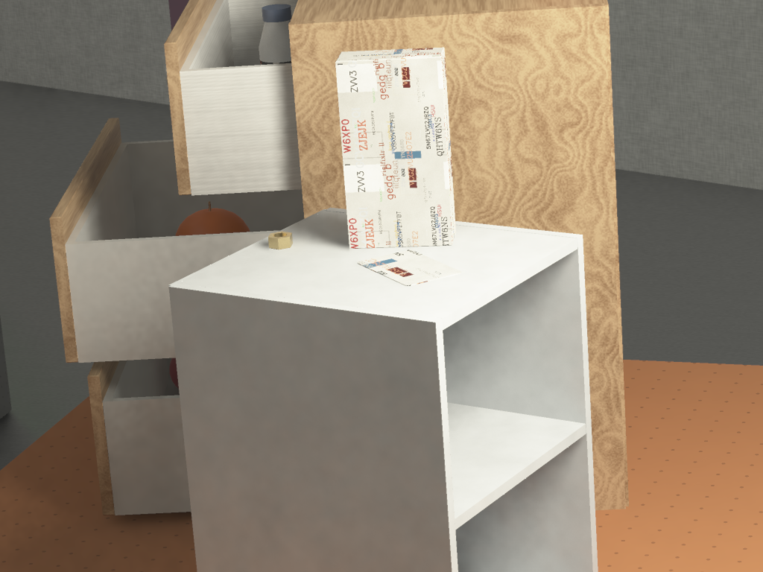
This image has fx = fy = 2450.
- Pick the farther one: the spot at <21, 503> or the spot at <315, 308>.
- the spot at <21, 503>
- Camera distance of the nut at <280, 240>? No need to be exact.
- Somewhere near 7 ft.
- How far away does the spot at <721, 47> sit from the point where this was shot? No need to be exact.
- The camera is 19 ft from the spot at <721, 47>.
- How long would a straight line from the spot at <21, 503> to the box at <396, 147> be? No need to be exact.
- Close to 2 ft.
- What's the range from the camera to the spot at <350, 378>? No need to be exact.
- 6 ft or so.
